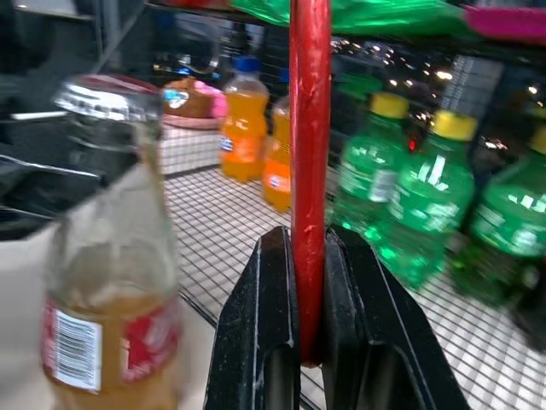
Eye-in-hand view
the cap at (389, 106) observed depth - 0.297 meters
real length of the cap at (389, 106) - 0.032 meters
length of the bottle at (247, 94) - 0.160 meters
